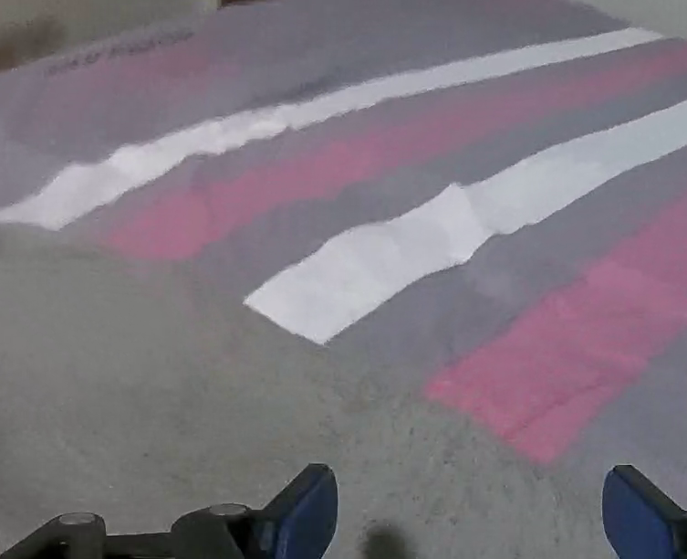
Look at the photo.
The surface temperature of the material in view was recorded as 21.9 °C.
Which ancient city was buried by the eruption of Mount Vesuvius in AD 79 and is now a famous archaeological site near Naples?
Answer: Pompeii
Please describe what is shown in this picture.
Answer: A piece of cloth with grey, white and pink stripes lies spread over a plain greyish surface, with the dark fingers of a gripper visible along the lower edge.
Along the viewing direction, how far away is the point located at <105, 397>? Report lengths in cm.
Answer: Roughly 24.3 centimeters.
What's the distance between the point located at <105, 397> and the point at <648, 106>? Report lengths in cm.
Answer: Roughly 49.1 centimeters.
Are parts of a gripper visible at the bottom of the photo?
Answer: Yes, they are.
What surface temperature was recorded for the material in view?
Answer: 21.9 °C
